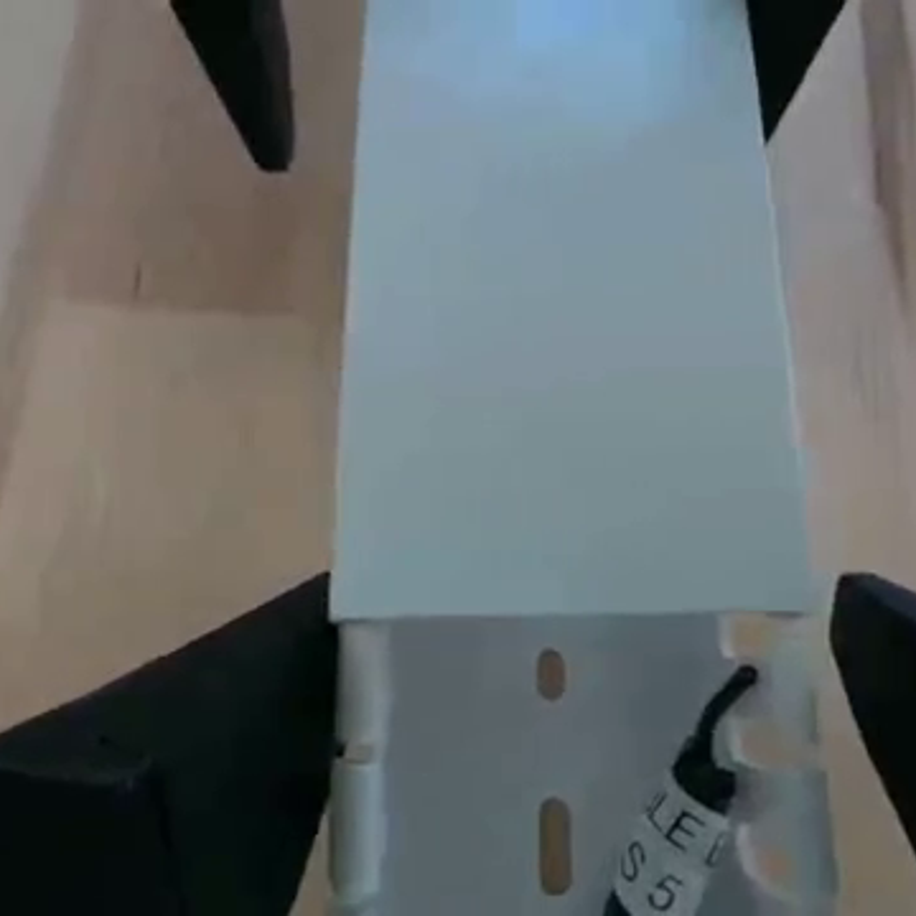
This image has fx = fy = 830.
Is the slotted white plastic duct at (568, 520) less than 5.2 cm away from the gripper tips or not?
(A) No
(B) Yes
(B) Yes
